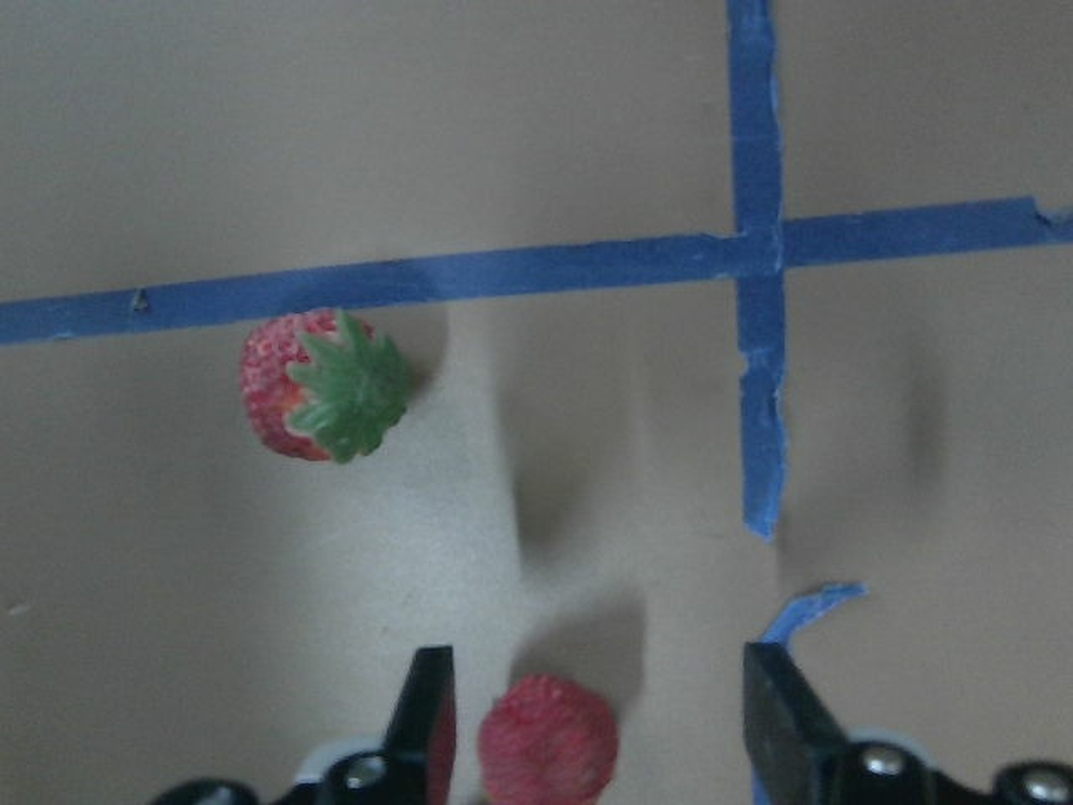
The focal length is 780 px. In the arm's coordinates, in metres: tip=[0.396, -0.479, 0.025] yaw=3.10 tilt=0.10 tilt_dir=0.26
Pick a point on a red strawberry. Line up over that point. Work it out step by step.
Red strawberry: at (547, 738)
Where the gripper would land: (600, 639)
Gap right in the picture ≈ -0.011 m
Gap up in the picture ≈ -0.017 m
Picture right, in the arm's axes = (cos(yaw), sin(yaw)) = (cos(3.10), sin(3.10)) = (-0.999, 0.042)
Picture up, in the arm's axes = (-sin(yaw), cos(yaw)) = (-0.042, -0.999)
Move = gap right · picture right + gap up · picture up = -0.011 · (-0.999, 0.042) + (-0.017) · (-0.042, -0.999) = (0.012, 0.017) m
Goal = tip + move = (0.396, -0.479) + (0.012, 0.017) = (0.408, -0.462) m
Length of the move = √(0.012² + 0.017²) = 0.021 m
Lined up to begin with (within 0.02 m)? 0.021 ≥ 0.02, so no
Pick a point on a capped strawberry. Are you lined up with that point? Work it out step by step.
Capped strawberry: at (324, 388)
Where the gripper would land: (600, 639)
Gap right in the picture ≈ -0.050 m
Gap up in the picture ≈ 0.063 m
Picture right, in the arm's axes = (cos(yaw), sin(yaw)) = (cos(3.10), sin(3.10)) = (-0.999, 0.042)
Picture up, in the arm's axes = (-sin(yaw), cos(yaw)) = (-0.042, -0.999)
Move = gap right · picture right + gap up · picture up = -0.050 · (-0.999, 0.042) + 0.063 · (-0.042, -0.999) = (0.047, -0.065) m
Goal = tip + move = (0.396, -0.479) + (0.047, -0.065) = (0.443, -0.544) m
Length of the move = √(0.047² + (-0.065)²) = 0.080 m
Lined up (within 0.02 m)? 0.080 ≥ 0.02, so no
